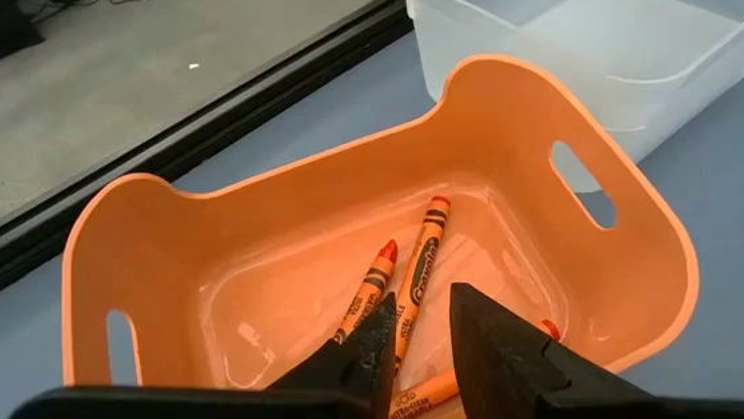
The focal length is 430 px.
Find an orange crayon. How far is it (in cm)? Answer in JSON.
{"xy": [374, 284], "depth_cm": 16.6}
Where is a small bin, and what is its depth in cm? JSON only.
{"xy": [228, 266], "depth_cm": 17.7}
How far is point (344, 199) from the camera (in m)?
0.178
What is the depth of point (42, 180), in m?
1.462
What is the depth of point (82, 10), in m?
2.115
